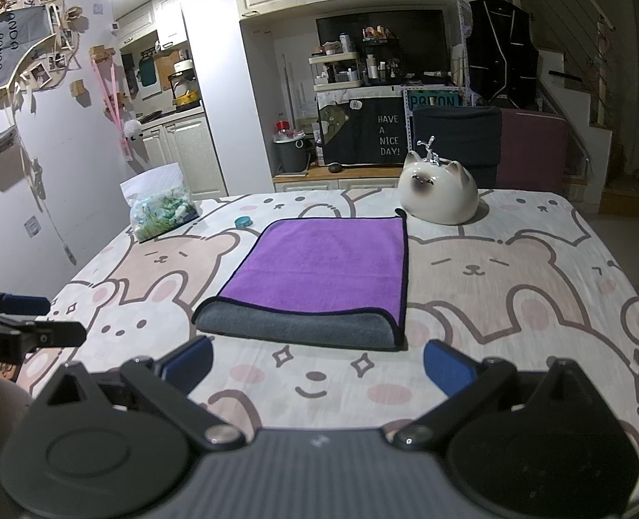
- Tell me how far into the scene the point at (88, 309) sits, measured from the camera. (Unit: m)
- About 0.54 meters.
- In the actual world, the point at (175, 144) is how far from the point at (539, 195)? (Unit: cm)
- ~262 centimeters
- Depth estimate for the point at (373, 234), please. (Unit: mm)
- 594 millimeters or so.
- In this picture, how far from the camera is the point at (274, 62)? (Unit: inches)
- Approximately 89 inches.
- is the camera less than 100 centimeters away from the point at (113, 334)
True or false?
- true
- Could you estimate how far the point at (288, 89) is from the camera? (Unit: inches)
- I'd say 94 inches.
